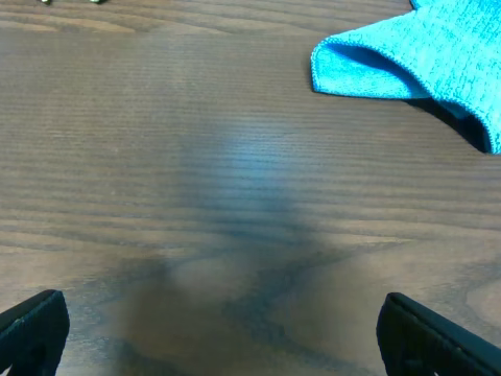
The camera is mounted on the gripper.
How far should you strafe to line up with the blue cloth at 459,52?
That's 19.1 centimeters to the right.

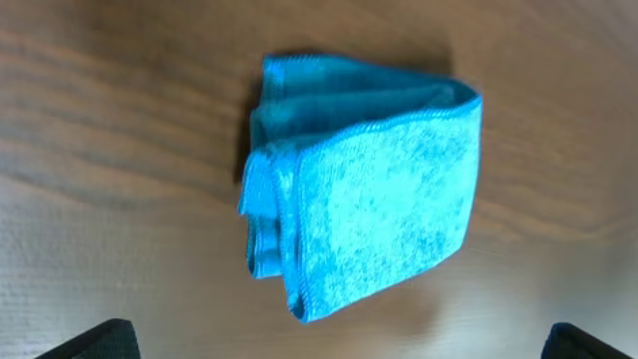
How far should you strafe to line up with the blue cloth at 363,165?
That's 1.5 centimeters to the right.

